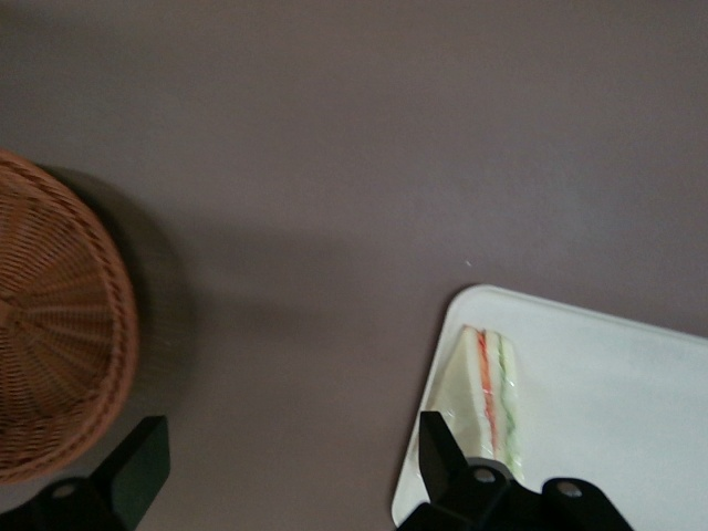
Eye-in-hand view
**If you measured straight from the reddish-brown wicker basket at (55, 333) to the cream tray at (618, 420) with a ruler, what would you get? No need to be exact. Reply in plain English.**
Straight-line distance, the reddish-brown wicker basket at (55, 333) to the cream tray at (618, 420): 540 millimetres.

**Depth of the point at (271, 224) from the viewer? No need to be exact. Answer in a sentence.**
The distance between the lens and the point at (271, 224) is 394 millimetres.

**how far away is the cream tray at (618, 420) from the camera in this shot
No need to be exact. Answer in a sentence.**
In camera coordinates, the cream tray at (618, 420) has a depth of 411 millimetres.

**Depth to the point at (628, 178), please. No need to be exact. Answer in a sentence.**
The range from the camera to the point at (628, 178) is 384 millimetres.

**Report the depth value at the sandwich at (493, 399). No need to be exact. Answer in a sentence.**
The distance between the lens and the sandwich at (493, 399) is 405 millimetres.

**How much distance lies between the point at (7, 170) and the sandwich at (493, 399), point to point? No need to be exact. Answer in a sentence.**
The actual distance between the point at (7, 170) and the sandwich at (493, 399) is close to 455 millimetres.

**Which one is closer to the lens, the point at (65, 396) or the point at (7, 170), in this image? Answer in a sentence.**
Of the point at (65, 396) and the point at (7, 170), the one in front from the camera's view is the point at (7, 170).

